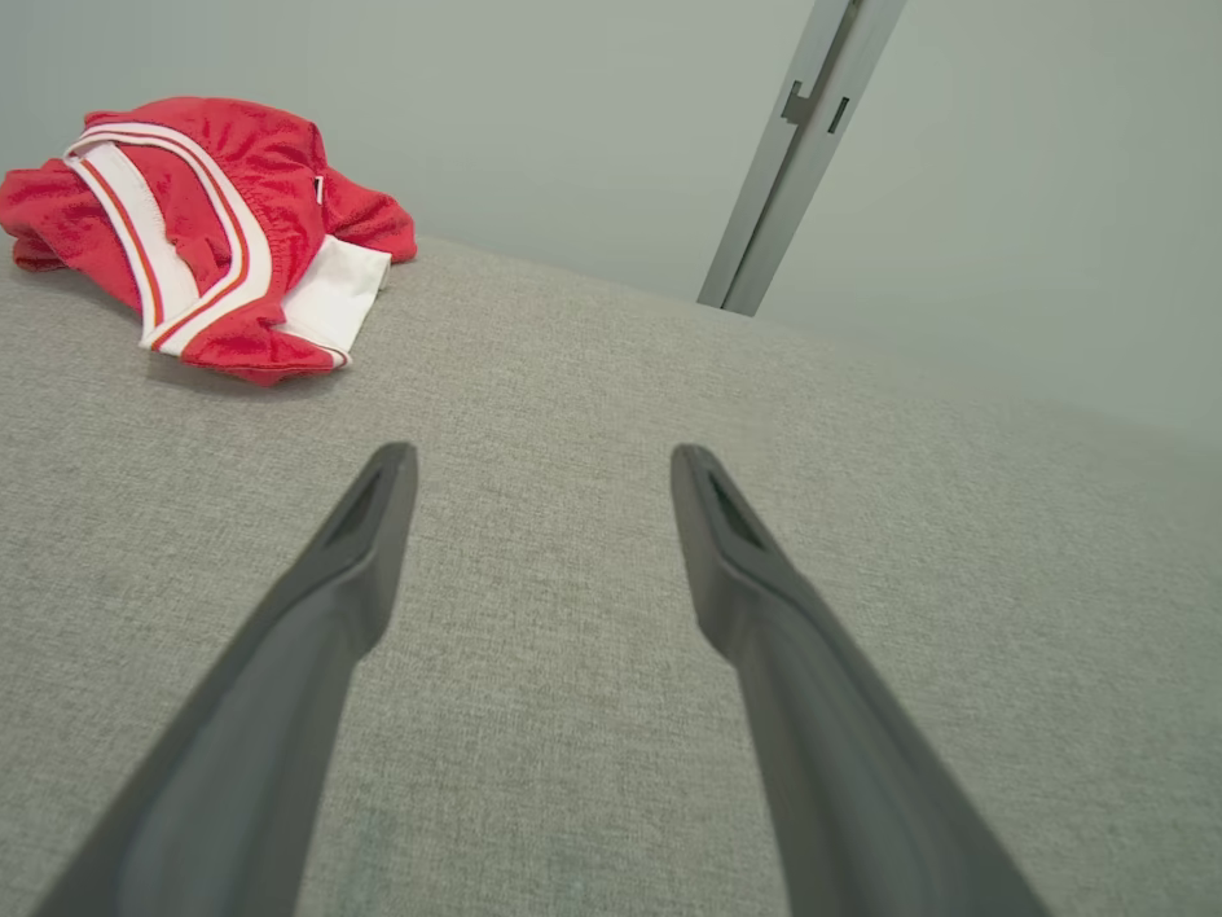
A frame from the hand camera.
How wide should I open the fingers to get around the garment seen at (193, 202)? approximately 6.5 inches
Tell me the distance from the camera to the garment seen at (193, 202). approximately 12.2 inches
